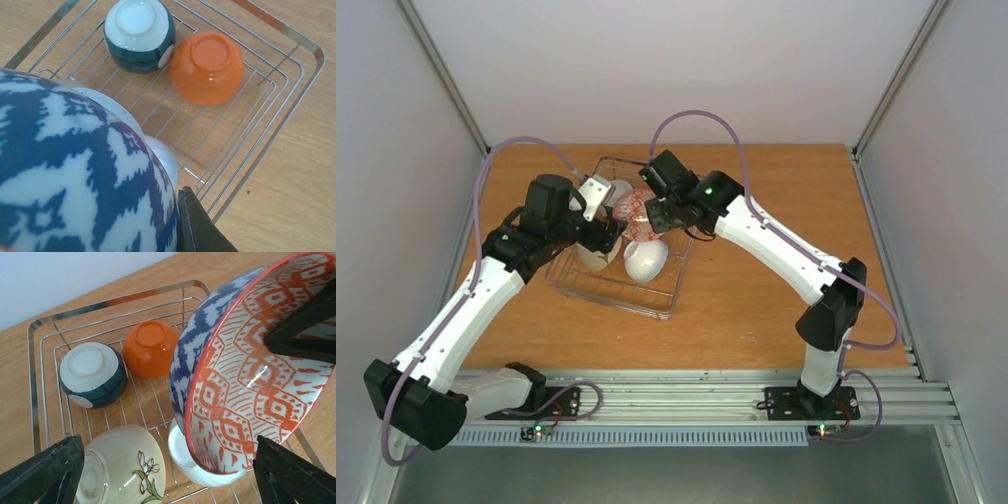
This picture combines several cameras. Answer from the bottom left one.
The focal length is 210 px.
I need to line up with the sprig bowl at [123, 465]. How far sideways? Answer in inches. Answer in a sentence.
Measured sideways from the fingers, the position of the sprig bowl at [123, 465] is 1.9 in to the left.
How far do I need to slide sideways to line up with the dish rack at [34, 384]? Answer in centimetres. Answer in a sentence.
The lateral offset of the dish rack at [34, 384] from the gripper fingertips is 19.2 cm to the left.
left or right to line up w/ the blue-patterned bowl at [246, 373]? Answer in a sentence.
Relative to my fingers, the blue-patterned bowl at [246, 373] is on my right.
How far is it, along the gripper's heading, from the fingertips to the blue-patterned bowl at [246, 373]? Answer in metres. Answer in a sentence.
Ignoring sideways offset, the blue-patterned bowl at [246, 373] is ahead of the fingertips along the approach axis by 0.068 m.
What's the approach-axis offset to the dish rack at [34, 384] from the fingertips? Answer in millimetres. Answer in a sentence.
Only counting the approach direction, the dish rack at [34, 384] is forward of the fingertip plane by 182 mm.
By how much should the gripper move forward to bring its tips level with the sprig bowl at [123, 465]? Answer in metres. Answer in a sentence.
The axial distance from the jaws to the sprig bowl at [123, 465] is 0.082 m.
